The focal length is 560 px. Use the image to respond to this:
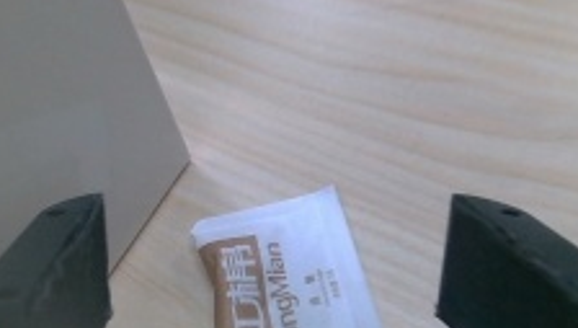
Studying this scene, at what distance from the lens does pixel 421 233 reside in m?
0.181

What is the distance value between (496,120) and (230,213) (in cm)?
9.7

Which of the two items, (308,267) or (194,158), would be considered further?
(194,158)

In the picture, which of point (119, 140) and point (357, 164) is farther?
point (357, 164)

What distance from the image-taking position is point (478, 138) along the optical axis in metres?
0.199

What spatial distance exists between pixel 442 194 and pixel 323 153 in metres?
0.042

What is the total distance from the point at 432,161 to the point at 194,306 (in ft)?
0.303

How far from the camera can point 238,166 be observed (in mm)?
203

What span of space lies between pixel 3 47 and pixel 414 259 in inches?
5.04

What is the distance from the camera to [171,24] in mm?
253

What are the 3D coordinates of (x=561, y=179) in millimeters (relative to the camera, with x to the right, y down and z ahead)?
(85, 5, 187)

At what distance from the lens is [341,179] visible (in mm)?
195

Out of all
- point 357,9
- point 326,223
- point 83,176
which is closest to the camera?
point 83,176

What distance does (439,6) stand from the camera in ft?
0.780

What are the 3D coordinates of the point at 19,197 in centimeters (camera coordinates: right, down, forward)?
(-6.6, 0.8, 13.1)

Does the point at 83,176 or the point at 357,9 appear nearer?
the point at 83,176

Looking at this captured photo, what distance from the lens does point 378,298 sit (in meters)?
0.170

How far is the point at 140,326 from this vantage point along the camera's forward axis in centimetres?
17.1

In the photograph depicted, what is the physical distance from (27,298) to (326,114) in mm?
157

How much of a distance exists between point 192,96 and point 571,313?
0.580 feet

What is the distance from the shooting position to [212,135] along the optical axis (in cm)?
21.3

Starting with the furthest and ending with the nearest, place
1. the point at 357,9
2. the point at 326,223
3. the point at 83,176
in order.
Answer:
1. the point at 357,9
2. the point at 326,223
3. the point at 83,176

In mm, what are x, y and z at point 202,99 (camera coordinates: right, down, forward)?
(-35, -26, 224)
